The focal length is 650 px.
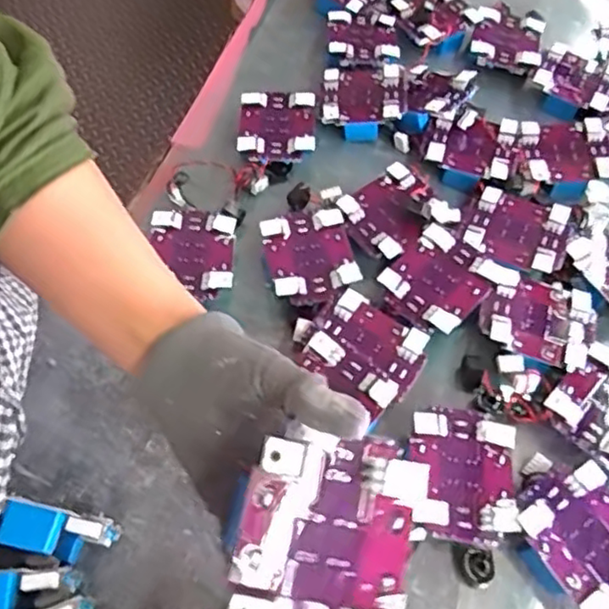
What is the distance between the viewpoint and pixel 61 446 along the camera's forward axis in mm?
552

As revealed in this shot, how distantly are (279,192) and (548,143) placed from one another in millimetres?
296

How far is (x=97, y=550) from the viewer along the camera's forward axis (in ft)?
1.724

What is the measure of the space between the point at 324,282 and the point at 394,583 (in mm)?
335

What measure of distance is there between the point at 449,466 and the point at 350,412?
0.259 meters

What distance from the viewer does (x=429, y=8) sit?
31.61 inches

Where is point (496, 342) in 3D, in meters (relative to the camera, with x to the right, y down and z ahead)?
(0.171, 0.032, 0.593)

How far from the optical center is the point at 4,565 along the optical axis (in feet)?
1.427

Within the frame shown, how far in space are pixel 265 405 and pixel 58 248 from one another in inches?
5.86

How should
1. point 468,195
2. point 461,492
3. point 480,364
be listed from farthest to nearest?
1. point 468,195
2. point 480,364
3. point 461,492

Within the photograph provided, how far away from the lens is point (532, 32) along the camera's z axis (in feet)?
2.614

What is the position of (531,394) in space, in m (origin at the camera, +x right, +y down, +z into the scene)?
(0.193, 0.076, 0.575)

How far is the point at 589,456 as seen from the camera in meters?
0.544

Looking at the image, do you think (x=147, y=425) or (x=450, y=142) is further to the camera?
(x=450, y=142)

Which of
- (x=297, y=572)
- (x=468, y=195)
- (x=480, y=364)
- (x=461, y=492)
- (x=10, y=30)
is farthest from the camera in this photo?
(x=468, y=195)

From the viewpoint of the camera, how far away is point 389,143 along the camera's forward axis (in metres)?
0.728

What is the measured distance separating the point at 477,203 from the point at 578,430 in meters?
0.247

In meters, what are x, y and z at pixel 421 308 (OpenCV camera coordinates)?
(0.108, 0.003, 0.611)

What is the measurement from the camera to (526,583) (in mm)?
535

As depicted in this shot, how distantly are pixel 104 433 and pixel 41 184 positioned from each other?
10.56 inches

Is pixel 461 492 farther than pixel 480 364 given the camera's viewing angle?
No

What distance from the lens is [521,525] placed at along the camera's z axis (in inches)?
20.20

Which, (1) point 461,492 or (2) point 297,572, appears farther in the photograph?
(1) point 461,492
